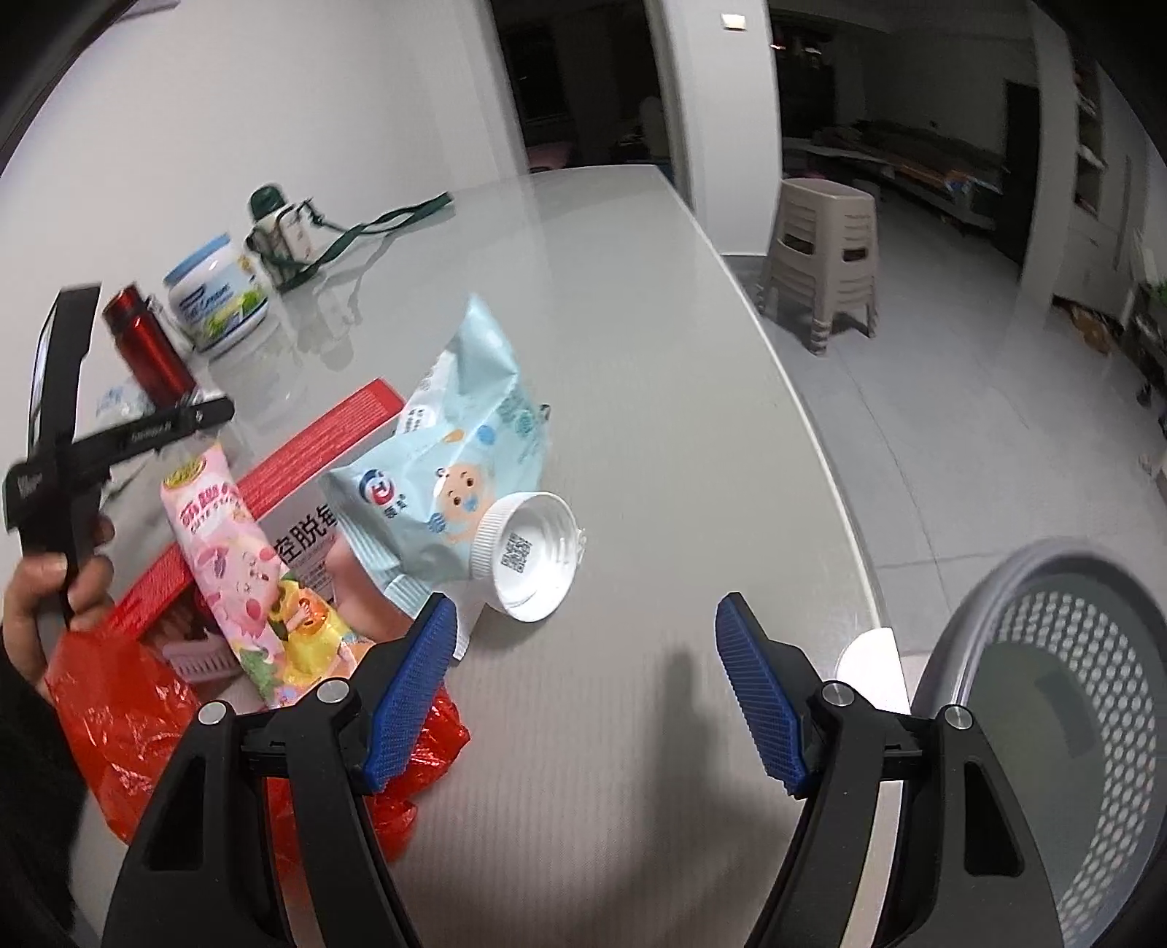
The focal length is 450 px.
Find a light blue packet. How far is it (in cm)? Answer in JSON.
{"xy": [411, 502], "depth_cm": 11.1}
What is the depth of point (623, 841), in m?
0.10
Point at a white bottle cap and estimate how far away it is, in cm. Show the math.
Pixel: (529, 541)
Edges: (504, 611), (546, 492)
Apparent size = sqrt((546 - 504)^2 + (611 - 492)^2) = 126 px
True size ≈ 3.8 cm
Depth = focal length * true size / apparent size = 450 * 3.8 / 126 = 13.6 cm
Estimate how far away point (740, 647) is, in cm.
9.6
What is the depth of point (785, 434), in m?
0.18
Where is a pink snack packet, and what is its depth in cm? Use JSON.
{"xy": [289, 639], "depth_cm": 9.2}
